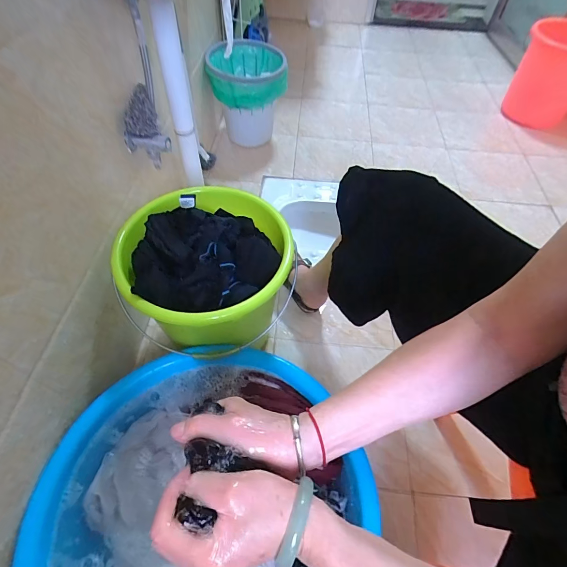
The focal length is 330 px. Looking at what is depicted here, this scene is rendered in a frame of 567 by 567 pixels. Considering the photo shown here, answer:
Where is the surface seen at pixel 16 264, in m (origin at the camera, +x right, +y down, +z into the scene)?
(-0.337, -0.024, 0.420)

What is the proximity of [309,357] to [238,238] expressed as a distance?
0.348m

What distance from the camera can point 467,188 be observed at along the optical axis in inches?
45.74

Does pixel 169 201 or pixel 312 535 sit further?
pixel 169 201

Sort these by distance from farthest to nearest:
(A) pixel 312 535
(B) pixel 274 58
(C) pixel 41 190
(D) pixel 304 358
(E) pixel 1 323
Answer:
(B) pixel 274 58, (D) pixel 304 358, (C) pixel 41 190, (E) pixel 1 323, (A) pixel 312 535

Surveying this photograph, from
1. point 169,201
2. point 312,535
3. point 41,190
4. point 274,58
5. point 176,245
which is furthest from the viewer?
point 274,58

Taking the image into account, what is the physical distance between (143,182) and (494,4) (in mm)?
2450

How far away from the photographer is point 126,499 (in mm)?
514

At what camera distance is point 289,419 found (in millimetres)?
308

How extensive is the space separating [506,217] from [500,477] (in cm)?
82.1

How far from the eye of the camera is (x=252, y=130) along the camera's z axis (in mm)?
1157

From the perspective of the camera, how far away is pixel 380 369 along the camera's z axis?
1.062 feet

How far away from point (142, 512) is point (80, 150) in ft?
1.838

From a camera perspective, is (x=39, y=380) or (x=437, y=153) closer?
(x=39, y=380)

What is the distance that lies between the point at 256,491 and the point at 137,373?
41.7 cm

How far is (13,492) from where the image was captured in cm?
44.2

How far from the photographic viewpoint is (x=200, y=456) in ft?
0.889

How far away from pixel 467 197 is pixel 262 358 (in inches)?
37.74

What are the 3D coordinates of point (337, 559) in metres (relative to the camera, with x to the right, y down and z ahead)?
(0.039, 0.199, 0.239)

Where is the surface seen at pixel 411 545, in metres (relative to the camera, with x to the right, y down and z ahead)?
(0.231, 0.473, 0.599)

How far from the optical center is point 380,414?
0.306 meters

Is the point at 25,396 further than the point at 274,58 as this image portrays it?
No

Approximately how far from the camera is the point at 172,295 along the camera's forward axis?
0.533 metres
